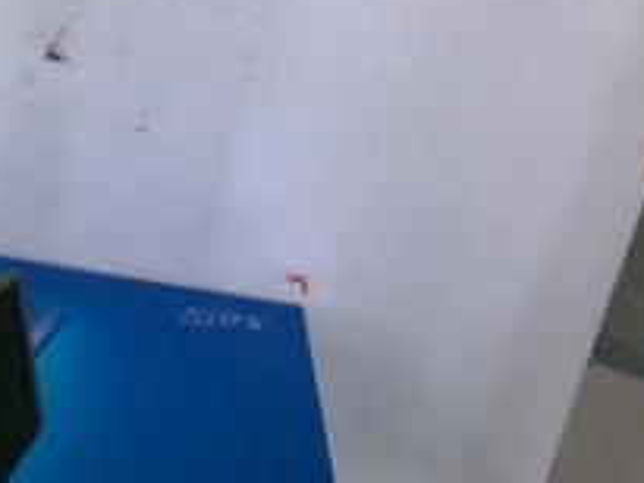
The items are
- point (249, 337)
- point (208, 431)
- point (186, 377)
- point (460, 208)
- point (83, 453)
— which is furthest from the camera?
point (460, 208)

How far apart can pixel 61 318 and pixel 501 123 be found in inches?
7.52

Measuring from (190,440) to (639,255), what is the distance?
315 millimetres

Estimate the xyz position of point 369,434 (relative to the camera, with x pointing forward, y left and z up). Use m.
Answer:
(0.324, -0.022, -0.093)

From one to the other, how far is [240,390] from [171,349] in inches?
1.26

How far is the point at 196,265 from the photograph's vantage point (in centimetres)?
29.1

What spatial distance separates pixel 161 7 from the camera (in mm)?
263

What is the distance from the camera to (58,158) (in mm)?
273

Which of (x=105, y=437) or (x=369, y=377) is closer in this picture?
(x=105, y=437)

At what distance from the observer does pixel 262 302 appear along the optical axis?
295 millimetres

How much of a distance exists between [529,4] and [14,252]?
233 mm

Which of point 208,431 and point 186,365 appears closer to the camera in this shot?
point 208,431

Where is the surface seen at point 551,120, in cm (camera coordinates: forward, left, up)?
(29.3, -9.6, 5.0)

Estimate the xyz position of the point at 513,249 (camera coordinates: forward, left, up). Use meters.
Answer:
(0.306, -0.085, -0.004)

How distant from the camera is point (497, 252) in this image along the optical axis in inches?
12.04

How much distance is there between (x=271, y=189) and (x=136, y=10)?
86 mm

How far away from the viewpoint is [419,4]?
0.274 meters

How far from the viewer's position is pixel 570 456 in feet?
3.619

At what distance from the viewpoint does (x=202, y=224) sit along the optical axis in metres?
0.287

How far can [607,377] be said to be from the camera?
1064 millimetres

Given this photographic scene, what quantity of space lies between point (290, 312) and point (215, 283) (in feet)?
0.115

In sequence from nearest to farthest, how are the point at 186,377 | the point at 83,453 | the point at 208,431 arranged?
the point at 83,453
the point at 208,431
the point at 186,377

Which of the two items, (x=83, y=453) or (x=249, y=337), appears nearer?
(x=83, y=453)
